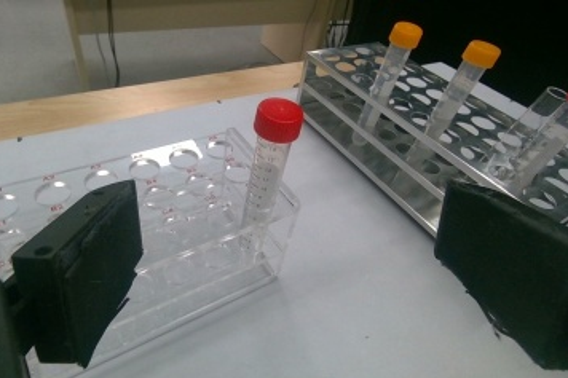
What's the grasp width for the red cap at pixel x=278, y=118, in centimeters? 2.0 cm.
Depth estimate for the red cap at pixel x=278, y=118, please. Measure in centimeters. 14.6 cm.
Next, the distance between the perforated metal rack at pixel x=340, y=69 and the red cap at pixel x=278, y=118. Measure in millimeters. 205 mm.
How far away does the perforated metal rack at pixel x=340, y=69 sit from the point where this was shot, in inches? 12.6 in.
